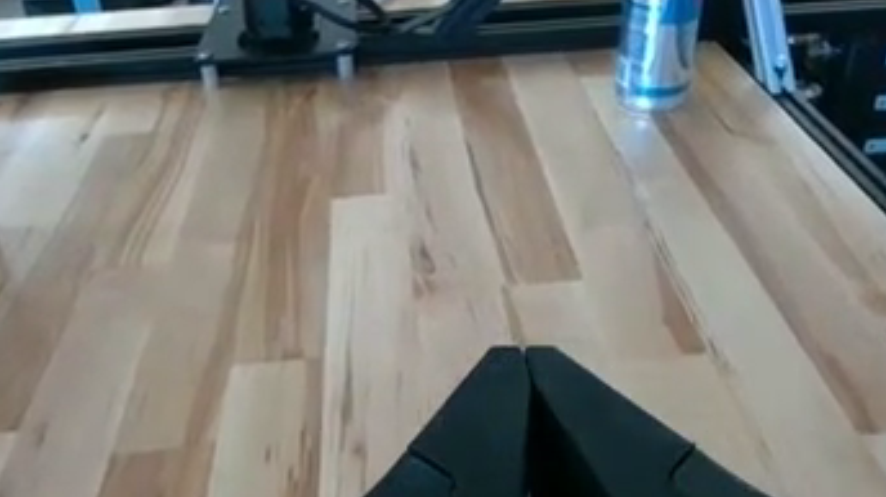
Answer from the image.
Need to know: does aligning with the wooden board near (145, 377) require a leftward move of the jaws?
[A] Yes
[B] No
A

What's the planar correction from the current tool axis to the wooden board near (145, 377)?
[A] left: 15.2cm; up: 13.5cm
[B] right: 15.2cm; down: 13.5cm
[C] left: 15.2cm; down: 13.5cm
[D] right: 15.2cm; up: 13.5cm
C

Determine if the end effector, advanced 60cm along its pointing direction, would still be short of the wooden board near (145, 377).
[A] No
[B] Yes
A

